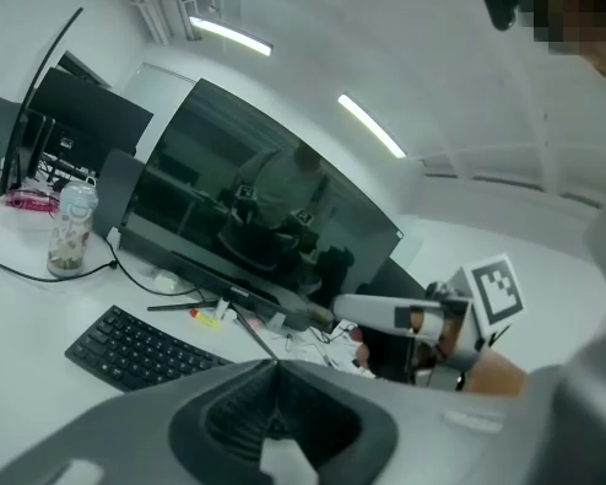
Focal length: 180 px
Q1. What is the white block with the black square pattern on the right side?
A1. It's a fiducial marker cube attached to another hand-held gripper.

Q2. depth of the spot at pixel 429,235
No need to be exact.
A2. The spot at pixel 429,235 sits about 280 centimeters away.

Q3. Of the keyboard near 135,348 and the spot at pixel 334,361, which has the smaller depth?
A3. That's the keyboard near 135,348.

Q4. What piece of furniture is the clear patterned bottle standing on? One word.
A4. Desk

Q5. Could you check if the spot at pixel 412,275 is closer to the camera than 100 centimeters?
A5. No.

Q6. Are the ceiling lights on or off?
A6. Switched on

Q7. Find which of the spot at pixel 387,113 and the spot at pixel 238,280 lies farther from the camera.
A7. The spot at pixel 387,113 is further away.

